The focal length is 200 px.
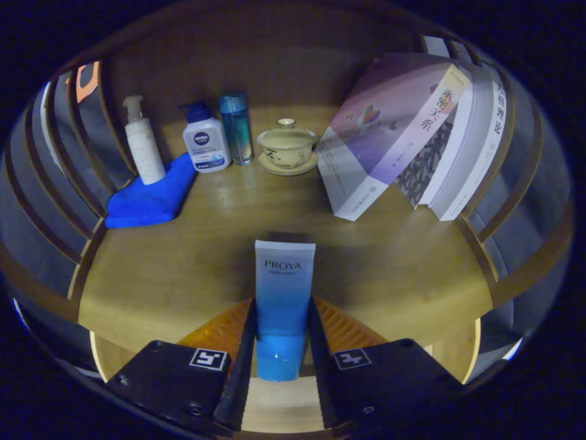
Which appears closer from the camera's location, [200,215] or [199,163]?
[200,215]

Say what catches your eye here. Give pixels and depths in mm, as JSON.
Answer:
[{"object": "wooden tabletop", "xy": [182, 269], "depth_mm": 174}, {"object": "blue-and-white plastic cosmetic tube", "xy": [283, 305], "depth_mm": 122}]

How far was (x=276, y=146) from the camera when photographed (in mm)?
228

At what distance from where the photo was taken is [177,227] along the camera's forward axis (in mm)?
214

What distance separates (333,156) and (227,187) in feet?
0.496

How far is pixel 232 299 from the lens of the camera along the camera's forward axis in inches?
6.08

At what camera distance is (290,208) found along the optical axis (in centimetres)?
23.2

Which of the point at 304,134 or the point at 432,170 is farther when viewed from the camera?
the point at 304,134

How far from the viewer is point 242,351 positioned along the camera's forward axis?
7.1cm

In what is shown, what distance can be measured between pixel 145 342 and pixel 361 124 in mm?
348

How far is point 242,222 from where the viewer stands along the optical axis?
218 millimetres

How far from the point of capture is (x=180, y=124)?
0.242 metres

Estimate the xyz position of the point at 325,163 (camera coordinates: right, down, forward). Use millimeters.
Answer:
(44, -87, 253)

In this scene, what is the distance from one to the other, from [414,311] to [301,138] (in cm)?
25.8

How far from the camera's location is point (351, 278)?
0.168 meters

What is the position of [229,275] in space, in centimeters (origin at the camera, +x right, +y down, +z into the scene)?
(-5.9, 6.0, 17.1)

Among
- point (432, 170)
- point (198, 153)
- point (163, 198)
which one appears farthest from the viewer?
point (198, 153)

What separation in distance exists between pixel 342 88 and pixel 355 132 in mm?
115
